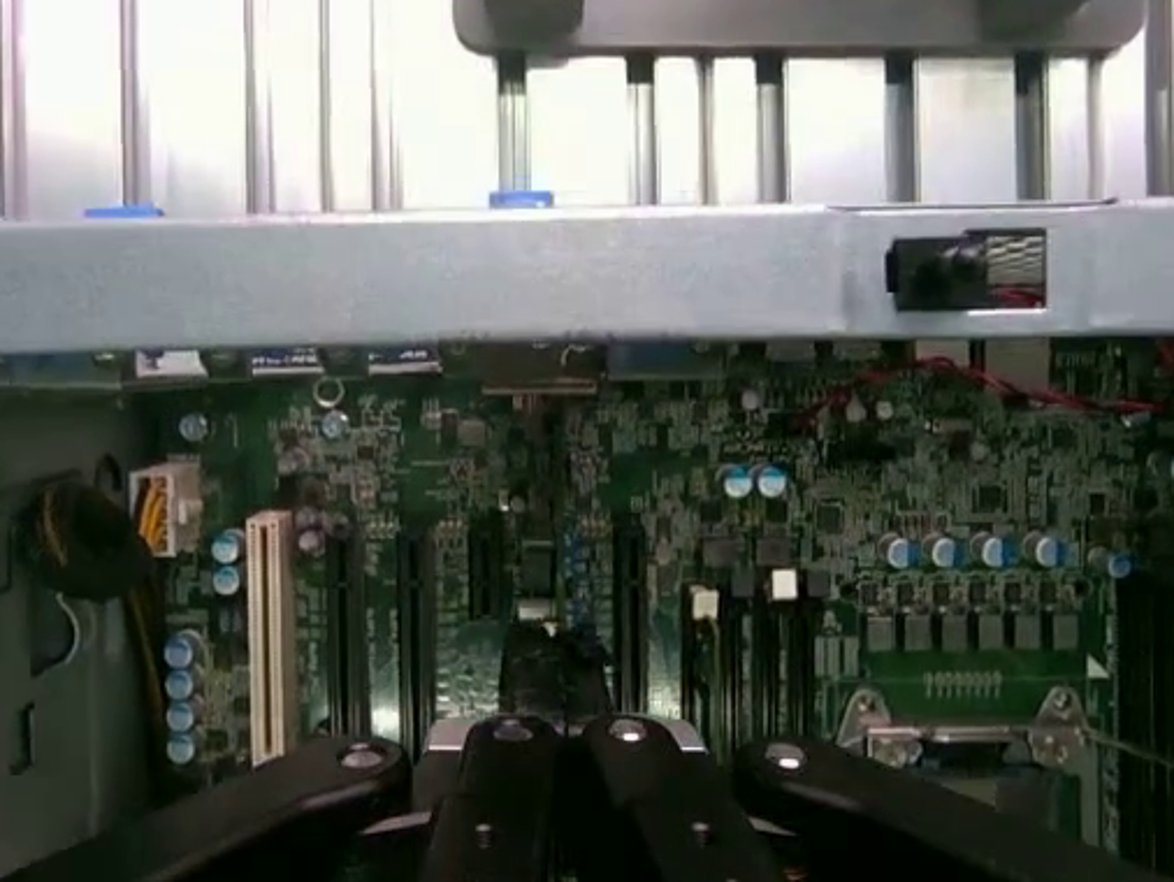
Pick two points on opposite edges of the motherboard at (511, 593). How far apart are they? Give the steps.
True size ≈ 27.5 cm
Opposite edges: (165, 593), (1114, 593)
Size in pixels = 1114 − 165 = 949 px
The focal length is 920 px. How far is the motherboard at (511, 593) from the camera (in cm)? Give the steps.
Distance from the camera = focal length × true size ÷ size in pixels = 920 × 27.5 ÷ 949 = 26.7 cm
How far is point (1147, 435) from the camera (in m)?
0.259
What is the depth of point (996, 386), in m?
0.248
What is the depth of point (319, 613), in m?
0.265
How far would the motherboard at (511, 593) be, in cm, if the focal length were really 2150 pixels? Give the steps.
Distance from the camera = focal length × true size ÷ size in pixels = 2150 × 27.5 ÷ 949 = 62.3 cm
